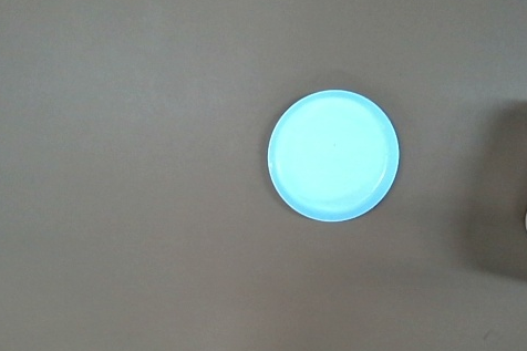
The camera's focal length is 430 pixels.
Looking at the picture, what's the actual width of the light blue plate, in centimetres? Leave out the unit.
18.5

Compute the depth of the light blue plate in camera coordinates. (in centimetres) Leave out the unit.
61.6

